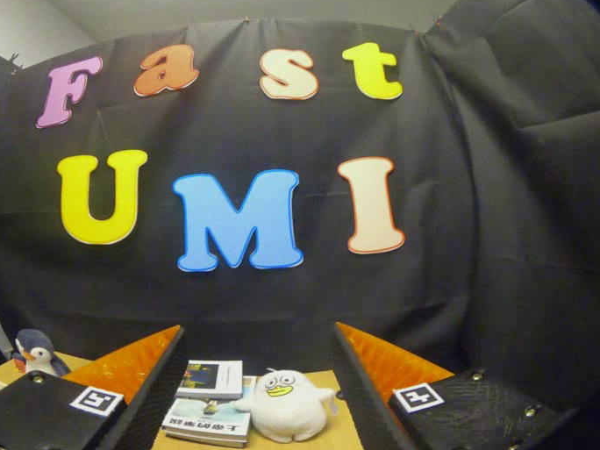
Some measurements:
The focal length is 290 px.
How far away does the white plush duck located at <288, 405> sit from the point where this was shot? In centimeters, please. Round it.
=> 44 cm
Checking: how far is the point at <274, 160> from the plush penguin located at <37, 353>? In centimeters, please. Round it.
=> 89 cm
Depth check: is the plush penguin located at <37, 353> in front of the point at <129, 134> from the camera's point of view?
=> yep
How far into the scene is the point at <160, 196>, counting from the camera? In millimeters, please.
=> 780 mm
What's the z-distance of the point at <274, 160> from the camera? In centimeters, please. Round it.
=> 82 cm
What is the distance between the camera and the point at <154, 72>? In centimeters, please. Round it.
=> 81 cm
